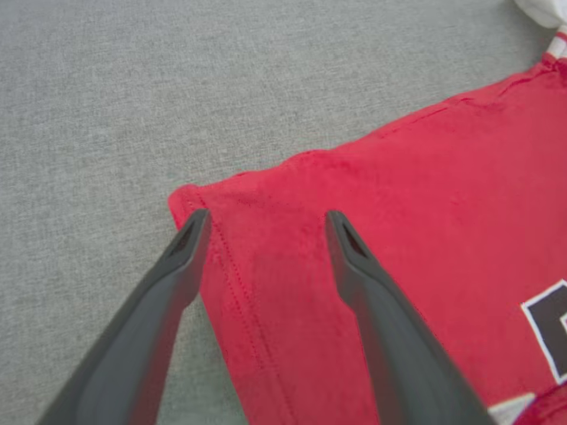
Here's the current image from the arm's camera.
Of the two, the point at (140,33) and the point at (18,155), which one is farther back? the point at (140,33)
How far does the point at (100,198) lie from the point of view of this shot (cm)? 13.5 cm
Which of the point at (527,239) or the point at (120,158) is the shorter distance from the camera? the point at (120,158)
Which one is more in the foreground, the point at (324,64) or the point at (184,234)? the point at (184,234)
